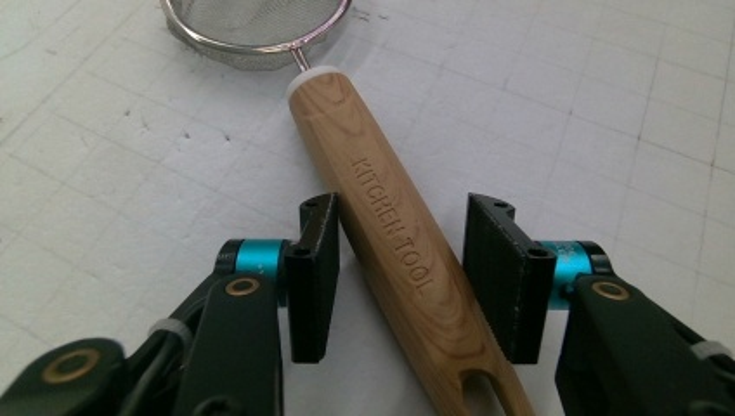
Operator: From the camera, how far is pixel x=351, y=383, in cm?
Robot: Pixel x=351, y=383 sits about 9.9 cm away.
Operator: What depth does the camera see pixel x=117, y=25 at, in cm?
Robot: 15.3 cm from the camera.
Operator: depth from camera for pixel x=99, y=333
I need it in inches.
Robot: Depth: 4.1 in.
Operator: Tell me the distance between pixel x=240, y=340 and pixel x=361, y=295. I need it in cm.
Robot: About 5.9 cm, straight-line.
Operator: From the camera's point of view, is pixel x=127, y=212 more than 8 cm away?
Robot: yes
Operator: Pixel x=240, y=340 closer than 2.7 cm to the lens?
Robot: no
